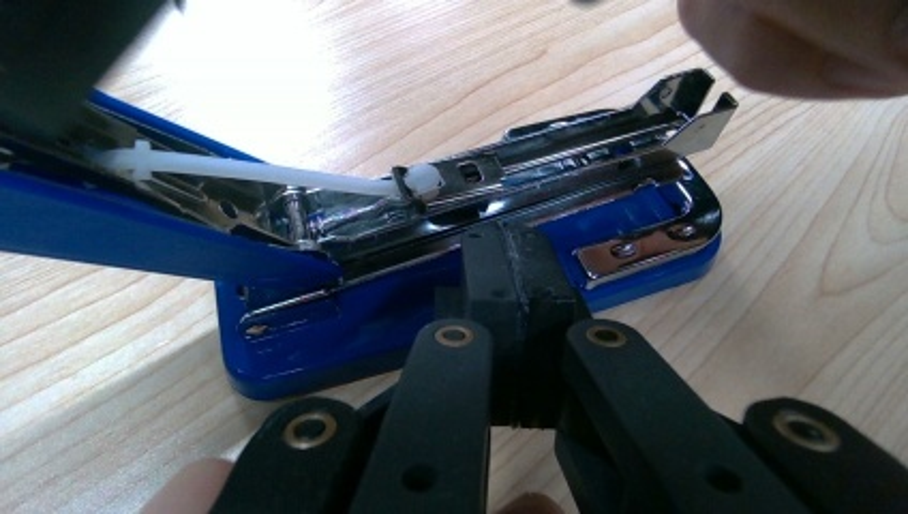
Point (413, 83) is 0.0 cm above the table.
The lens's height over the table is 10.7 cm.
